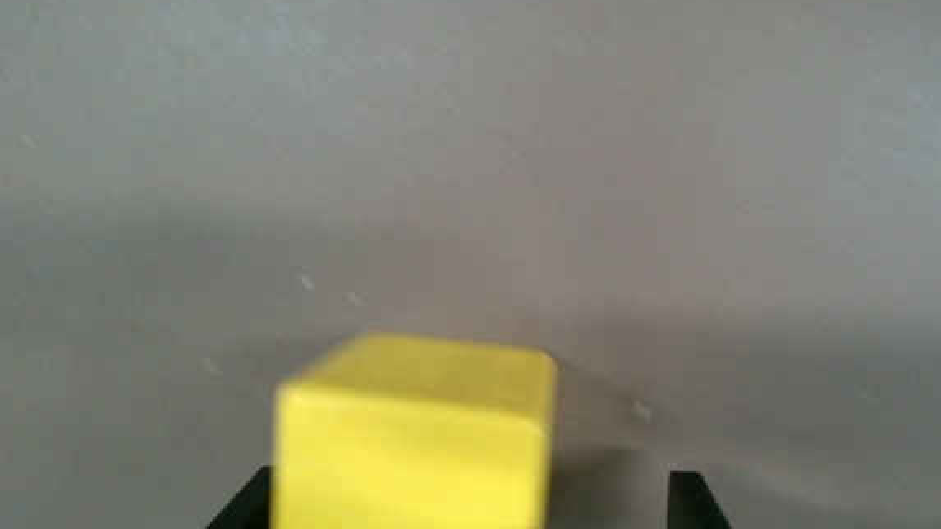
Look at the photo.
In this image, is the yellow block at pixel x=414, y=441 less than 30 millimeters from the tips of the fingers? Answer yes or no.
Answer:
No
